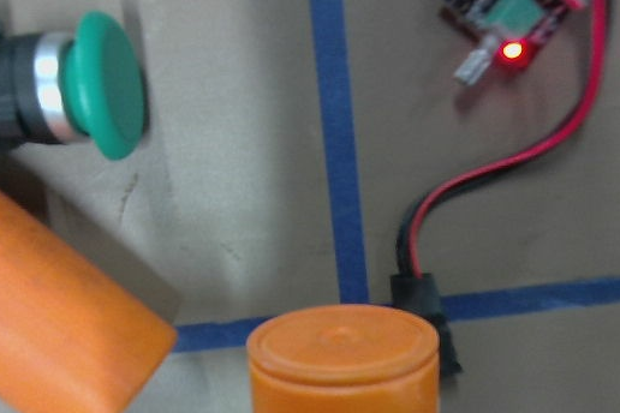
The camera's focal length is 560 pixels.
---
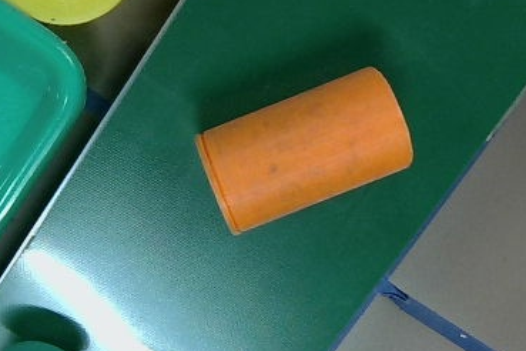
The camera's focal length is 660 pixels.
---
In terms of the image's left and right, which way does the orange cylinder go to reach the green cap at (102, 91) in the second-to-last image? Left
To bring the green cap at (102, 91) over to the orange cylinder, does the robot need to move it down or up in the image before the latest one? Down
